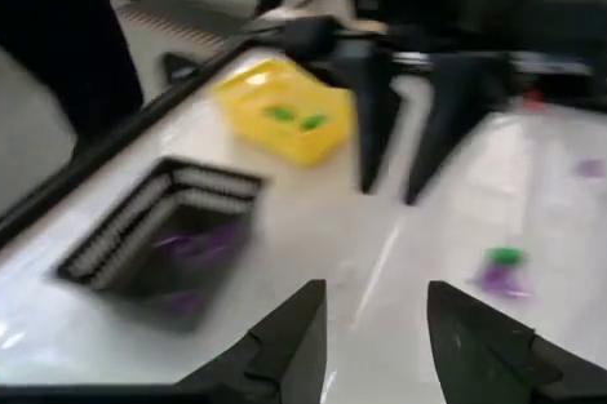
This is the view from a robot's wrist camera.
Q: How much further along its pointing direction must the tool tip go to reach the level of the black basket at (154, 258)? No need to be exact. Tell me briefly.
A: Roughly 10 inches ahead of the tips.
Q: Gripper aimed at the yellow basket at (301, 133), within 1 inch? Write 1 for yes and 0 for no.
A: 0
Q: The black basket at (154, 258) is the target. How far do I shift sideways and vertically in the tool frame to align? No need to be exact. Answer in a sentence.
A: It's 7 inches left and 4 inches down in the gripper's frame.
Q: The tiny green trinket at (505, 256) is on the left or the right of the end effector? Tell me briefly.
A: Right, no doubt.
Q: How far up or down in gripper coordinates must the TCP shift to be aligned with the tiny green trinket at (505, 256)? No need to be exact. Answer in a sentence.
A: Go 4 inches down.
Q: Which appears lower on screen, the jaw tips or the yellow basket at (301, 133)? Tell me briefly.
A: In the photo, the jaw tips appear lower than the yellow basket at (301, 133).
